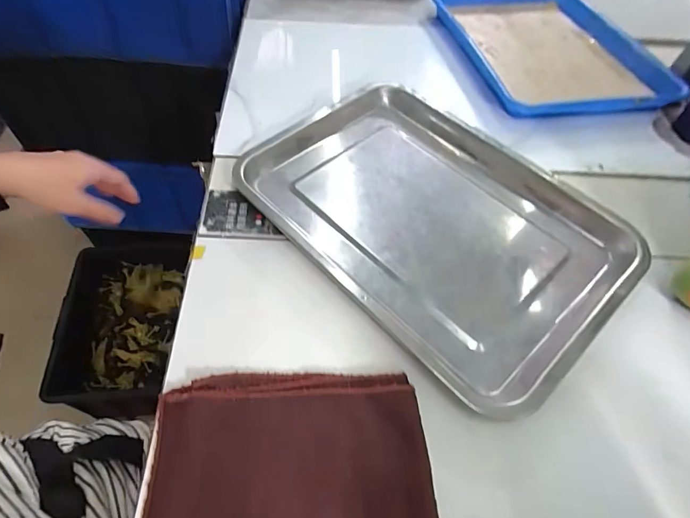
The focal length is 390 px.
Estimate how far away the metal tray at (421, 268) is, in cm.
39.5
